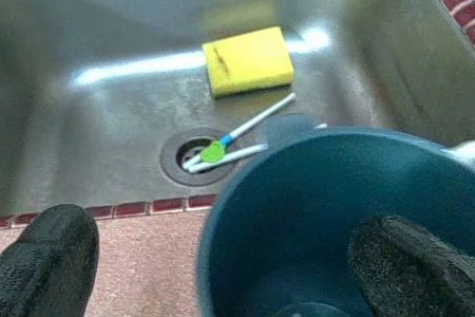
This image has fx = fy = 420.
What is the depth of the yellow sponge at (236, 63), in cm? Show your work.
Actual size ~ 9.4 cm
Opposite edges: (208, 69), (288, 54)
Size in pixels = sqrt((288 - 208)**2 + (69 - 54)**2) = 81 px
Distance = focal length * actual size / size in pixels = 420 * 9.4 / 81 = 48.7 cm
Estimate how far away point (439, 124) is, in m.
0.328
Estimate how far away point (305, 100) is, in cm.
47.8
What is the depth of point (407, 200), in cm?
12.5
